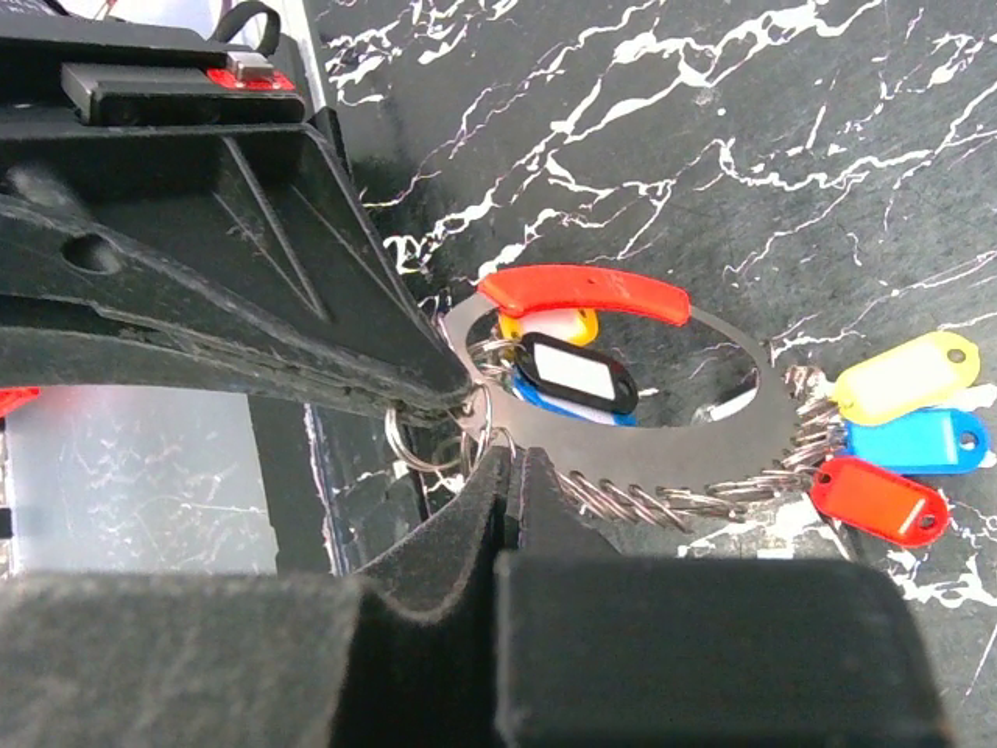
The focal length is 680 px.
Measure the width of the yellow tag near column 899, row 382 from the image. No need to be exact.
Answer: 2 centimetres
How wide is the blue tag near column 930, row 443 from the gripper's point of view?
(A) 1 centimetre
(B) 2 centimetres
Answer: B
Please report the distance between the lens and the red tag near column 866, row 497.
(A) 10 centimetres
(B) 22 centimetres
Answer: B
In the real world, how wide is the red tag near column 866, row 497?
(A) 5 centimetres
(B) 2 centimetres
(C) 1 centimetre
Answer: B
